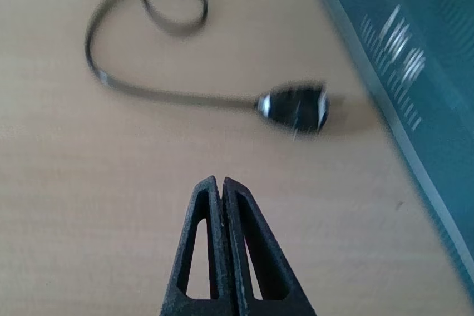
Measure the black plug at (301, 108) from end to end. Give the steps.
True span ≈ 4.4 cm
Endpoints: (258, 111), (328, 107)
Span in the image = sqrt((328 - 258)^2 + (111 - 107)^2) = 70 px
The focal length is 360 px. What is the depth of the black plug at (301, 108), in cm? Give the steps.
Distance from the camera = focal length * true span / span in the image = 360 * 4.4 / 70 = 22.6 cm
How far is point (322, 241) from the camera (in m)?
0.213
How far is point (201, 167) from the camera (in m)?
0.232
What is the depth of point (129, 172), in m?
0.230
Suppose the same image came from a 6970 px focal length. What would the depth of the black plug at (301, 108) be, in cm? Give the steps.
Distance from the camera = focal length * true span / span in the image = 6970 * 4.4 / 70 = 438.1 cm
